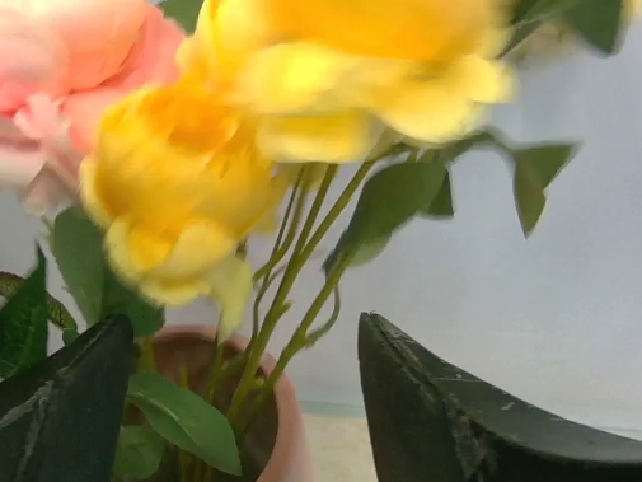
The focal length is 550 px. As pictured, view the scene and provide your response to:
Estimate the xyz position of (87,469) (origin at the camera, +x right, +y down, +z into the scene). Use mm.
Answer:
(-46, 45, 101)

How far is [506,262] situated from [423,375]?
1.038 feet

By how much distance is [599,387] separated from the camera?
0.468m

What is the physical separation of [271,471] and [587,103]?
271mm

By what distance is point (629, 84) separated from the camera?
0.320 meters

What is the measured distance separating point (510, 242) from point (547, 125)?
0.279 feet

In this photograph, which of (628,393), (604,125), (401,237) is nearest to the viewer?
(604,125)

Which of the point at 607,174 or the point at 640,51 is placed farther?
the point at 607,174

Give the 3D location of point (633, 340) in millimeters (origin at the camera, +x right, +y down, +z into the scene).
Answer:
(227, 73, 435)

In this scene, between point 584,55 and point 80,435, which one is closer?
point 80,435

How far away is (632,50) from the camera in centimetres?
30.9

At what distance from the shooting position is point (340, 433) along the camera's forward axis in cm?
47.6

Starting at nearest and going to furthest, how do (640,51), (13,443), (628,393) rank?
(13,443), (640,51), (628,393)

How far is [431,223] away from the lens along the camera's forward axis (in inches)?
15.13

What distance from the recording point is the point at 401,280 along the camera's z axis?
41.5cm

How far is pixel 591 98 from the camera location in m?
0.326

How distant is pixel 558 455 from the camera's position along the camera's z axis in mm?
59

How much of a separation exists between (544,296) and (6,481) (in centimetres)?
40.2

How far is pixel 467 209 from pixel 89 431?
31.0 cm

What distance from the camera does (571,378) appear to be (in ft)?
1.524

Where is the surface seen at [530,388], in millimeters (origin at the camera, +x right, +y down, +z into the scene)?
(170, 122, 477)

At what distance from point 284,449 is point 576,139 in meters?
0.263

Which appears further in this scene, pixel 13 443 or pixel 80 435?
pixel 80 435
